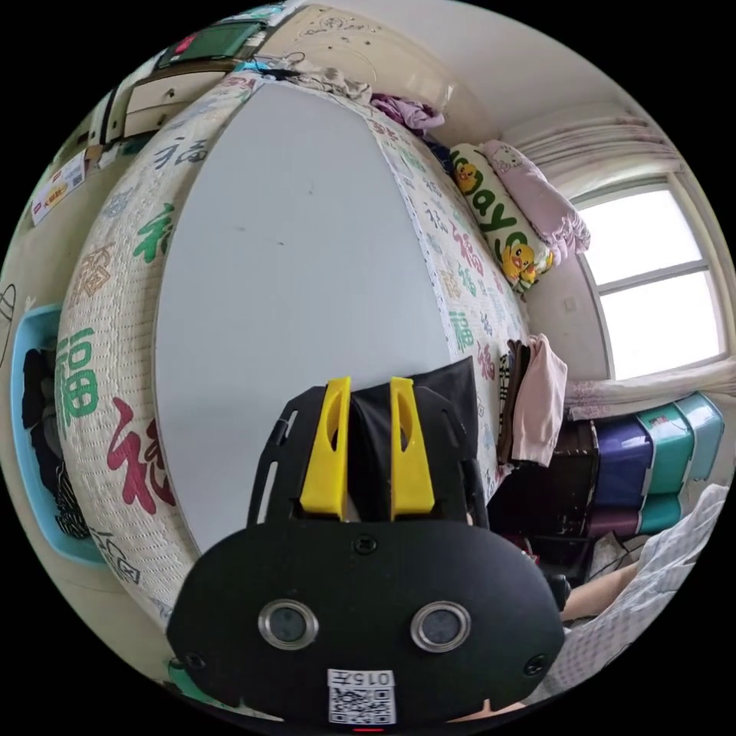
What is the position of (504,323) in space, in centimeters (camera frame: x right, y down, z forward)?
(52.6, -20.8, 74.6)

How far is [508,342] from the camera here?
62.3cm

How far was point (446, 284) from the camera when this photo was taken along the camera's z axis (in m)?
0.480

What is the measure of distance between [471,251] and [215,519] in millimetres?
971

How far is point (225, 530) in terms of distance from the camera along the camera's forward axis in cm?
13.6

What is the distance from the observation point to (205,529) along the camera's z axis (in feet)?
0.415

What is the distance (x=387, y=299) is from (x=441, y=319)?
150mm

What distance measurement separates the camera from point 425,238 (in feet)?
1.543

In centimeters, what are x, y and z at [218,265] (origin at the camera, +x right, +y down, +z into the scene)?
(-16.1, -11.5, 17.3)

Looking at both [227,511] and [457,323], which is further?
[457,323]

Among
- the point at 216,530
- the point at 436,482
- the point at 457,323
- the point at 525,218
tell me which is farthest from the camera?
the point at 525,218

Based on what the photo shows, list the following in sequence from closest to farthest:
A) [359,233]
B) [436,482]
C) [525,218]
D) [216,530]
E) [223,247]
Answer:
[436,482] → [216,530] → [223,247] → [359,233] → [525,218]

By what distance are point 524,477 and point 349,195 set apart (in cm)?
139.5

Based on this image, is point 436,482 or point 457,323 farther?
point 457,323

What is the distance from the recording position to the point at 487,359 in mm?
552

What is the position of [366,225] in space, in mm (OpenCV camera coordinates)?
(-9, -266, 327)

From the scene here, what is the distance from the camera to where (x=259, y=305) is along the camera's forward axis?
19.9 centimetres

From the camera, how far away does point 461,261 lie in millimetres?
583

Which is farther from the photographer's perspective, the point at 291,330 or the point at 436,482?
the point at 291,330

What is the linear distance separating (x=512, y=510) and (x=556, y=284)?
1.505 metres

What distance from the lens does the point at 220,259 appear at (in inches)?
6.89

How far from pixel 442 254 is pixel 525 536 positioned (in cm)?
142.8

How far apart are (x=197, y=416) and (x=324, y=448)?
150 millimetres
